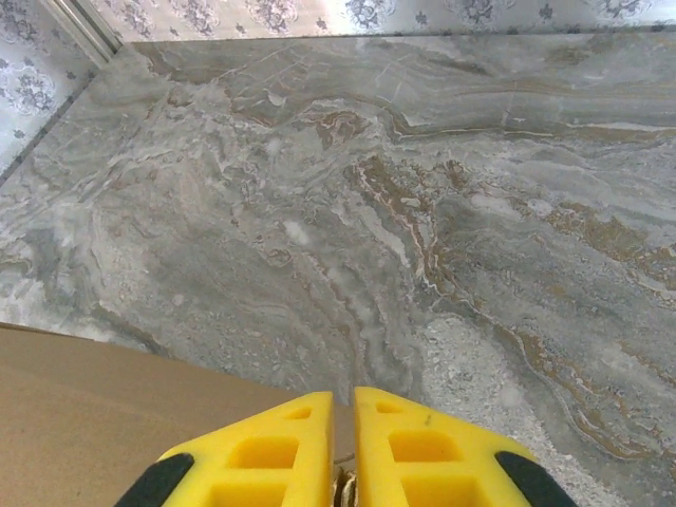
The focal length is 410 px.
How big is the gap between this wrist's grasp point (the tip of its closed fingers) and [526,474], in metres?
0.044

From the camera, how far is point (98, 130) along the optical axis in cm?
51.8

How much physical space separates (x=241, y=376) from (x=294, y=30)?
0.402 metres

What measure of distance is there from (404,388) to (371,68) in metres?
0.321

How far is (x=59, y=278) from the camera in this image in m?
0.402

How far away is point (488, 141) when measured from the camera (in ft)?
1.100

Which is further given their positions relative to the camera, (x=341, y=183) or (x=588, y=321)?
(x=341, y=183)

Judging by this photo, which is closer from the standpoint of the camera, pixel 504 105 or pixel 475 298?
pixel 475 298

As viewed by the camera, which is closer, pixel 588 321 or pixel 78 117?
pixel 588 321

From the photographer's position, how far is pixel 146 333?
1.112 feet

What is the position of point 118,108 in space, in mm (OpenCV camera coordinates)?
(-287, -189, 531)

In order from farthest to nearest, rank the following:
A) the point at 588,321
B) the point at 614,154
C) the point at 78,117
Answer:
the point at 78,117 > the point at 614,154 > the point at 588,321

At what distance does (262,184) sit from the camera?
0.385 metres

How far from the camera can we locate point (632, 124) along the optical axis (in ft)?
1.002

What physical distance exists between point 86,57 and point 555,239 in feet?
2.250

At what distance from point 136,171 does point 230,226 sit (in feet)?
0.536

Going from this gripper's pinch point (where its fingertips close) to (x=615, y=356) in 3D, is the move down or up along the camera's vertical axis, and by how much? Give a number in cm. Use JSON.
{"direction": "down", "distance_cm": 2.4}

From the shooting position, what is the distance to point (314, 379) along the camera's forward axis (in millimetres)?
279

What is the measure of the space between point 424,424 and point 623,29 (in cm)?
42.7

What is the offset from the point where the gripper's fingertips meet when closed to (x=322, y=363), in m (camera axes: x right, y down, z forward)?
(-0.013, 0.040, 0.190)

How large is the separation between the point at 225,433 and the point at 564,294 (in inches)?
9.79

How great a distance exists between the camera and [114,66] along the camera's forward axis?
0.594 meters

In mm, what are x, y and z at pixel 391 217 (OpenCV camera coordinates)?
(41, -29, 326)

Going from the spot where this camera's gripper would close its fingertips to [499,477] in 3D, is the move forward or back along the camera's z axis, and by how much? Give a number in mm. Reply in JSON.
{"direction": "back", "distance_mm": 36}

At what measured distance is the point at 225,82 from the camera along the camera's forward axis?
0.488 meters

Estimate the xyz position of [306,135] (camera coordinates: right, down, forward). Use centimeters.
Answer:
(-3.2, -11.5, 40.1)

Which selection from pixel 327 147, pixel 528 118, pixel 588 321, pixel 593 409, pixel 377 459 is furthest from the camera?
pixel 327 147
